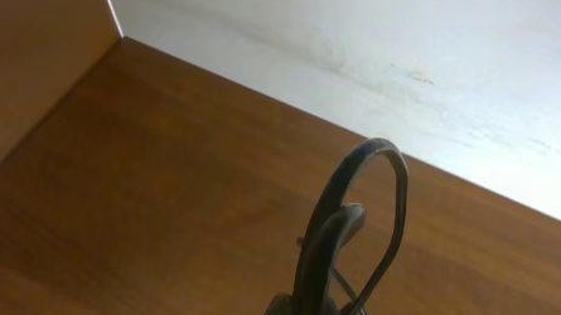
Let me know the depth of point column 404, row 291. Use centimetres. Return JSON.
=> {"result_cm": 57.6}
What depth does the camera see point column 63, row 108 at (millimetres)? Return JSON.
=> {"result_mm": 705}
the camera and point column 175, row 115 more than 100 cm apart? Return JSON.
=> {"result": false}
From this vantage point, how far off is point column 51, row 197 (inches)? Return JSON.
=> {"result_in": 24.5}
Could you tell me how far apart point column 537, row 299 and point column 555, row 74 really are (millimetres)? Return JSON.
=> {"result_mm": 340}
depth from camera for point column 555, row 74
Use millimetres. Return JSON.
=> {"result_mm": 459}
